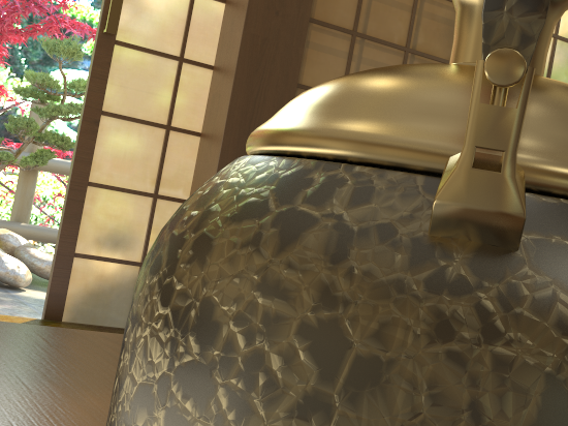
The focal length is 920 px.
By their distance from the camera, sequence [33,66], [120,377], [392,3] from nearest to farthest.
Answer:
[120,377] < [392,3] < [33,66]

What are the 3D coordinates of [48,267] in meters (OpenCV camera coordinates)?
(-1.24, 0.28, 4.78)

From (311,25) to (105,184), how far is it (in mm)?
967

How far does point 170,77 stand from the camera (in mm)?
3265

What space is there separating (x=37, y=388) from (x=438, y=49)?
3311mm

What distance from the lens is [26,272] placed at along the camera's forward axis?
449 centimetres

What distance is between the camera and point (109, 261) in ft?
10.5

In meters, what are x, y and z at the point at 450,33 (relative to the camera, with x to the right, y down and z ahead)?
(0.68, -0.73, 3.73)

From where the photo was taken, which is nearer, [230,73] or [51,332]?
[51,332]

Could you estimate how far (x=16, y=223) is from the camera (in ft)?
18.1

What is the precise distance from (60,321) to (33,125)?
191 cm

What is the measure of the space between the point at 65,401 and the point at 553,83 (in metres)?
0.42

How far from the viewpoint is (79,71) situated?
9274mm

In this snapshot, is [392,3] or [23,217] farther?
[23,217]

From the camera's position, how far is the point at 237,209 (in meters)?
0.20

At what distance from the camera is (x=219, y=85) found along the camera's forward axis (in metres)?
3.26

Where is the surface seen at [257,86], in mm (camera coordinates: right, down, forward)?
(-93, -446, 3210)

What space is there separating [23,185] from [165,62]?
2641mm

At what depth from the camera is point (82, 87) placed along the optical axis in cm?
497

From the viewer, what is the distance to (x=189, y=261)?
0.66ft

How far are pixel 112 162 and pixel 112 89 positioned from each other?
26 cm

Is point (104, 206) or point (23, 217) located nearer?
point (104, 206)

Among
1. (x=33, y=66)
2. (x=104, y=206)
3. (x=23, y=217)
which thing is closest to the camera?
(x=104, y=206)
